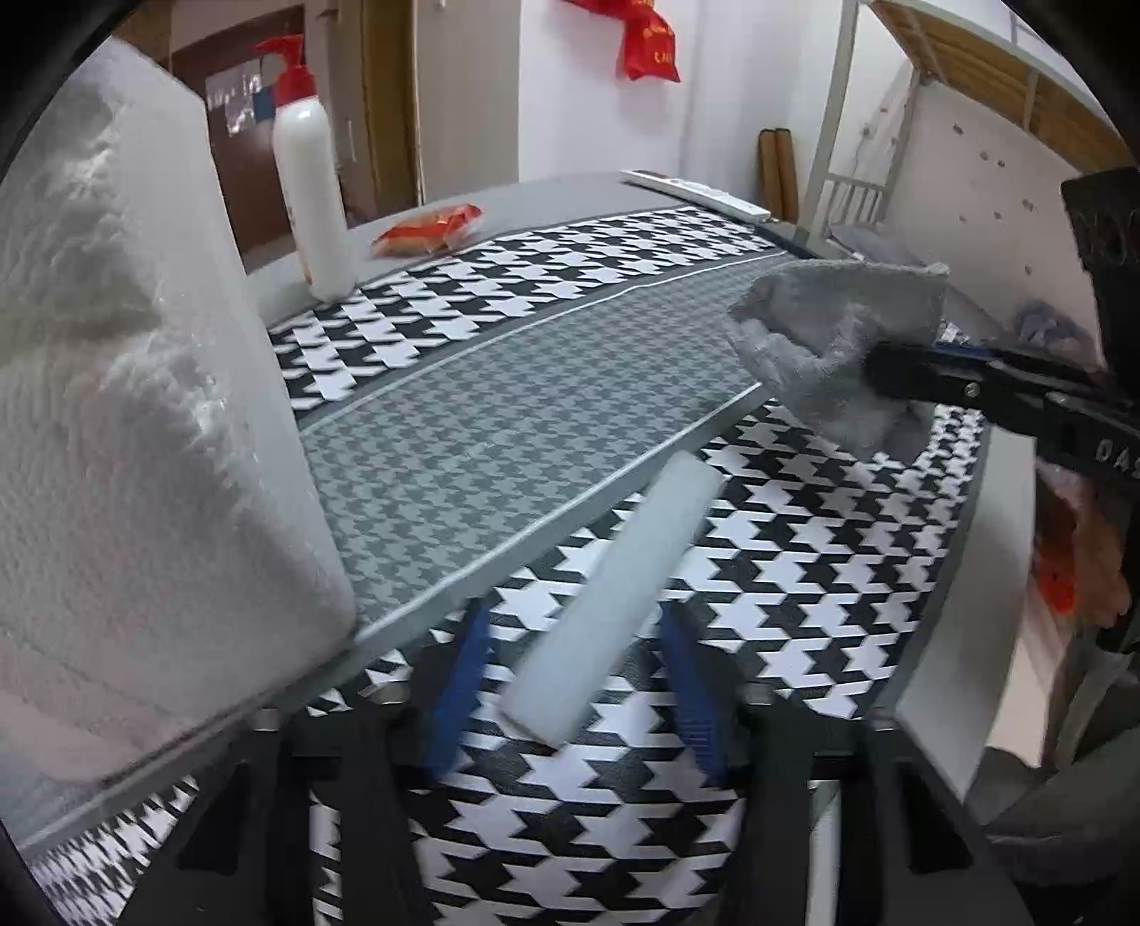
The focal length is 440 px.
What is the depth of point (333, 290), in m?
0.24
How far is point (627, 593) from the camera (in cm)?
13.0
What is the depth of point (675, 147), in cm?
128.9
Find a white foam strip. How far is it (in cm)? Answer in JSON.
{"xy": [613, 606], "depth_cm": 12.8}
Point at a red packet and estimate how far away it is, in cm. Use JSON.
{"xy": [428, 229], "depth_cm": 27.3}
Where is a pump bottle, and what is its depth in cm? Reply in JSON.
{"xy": [311, 193], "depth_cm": 18.0}
